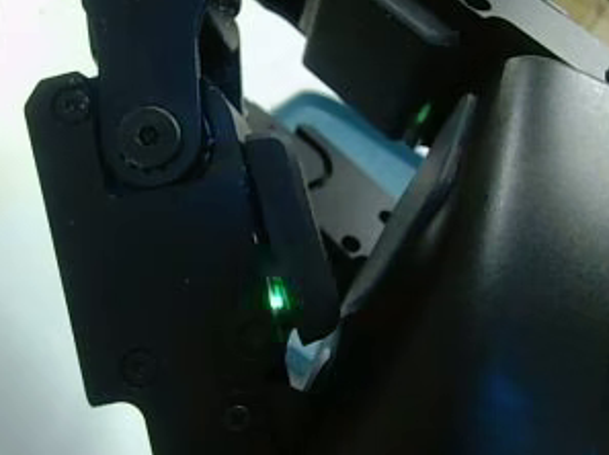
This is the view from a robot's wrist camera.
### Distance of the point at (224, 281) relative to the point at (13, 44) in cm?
Looks like 25.8 cm.

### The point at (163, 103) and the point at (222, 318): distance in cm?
Best guess: 2.7 cm.

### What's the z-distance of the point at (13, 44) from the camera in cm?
It's 28.2 cm away.

